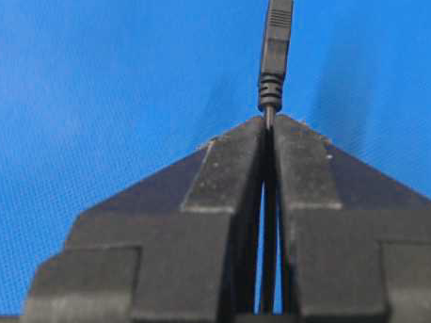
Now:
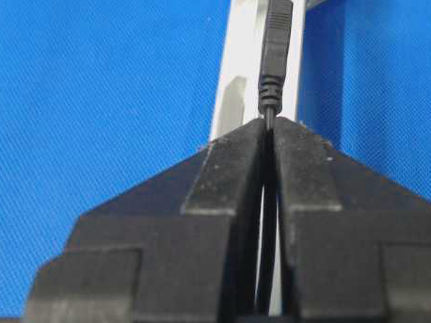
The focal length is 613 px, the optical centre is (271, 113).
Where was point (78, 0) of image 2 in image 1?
out of view
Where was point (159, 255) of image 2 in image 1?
on the gripper
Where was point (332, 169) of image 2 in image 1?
on the gripper
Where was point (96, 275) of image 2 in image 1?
on the gripper
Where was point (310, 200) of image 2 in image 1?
on the gripper
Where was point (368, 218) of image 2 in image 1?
on the gripper
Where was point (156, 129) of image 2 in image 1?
out of view
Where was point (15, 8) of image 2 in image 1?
out of view
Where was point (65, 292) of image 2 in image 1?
on the gripper
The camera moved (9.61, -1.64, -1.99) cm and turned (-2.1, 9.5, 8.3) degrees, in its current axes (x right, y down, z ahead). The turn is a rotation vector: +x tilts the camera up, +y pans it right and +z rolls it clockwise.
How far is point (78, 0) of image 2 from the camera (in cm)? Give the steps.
Match in image 1: out of view, so can't triangulate
Depth by eye ≈ 24.4 cm
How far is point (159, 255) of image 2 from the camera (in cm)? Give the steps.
Match in image 1: it moves with the camera, so can't triangulate
Depth by eye ≈ 7.3 cm
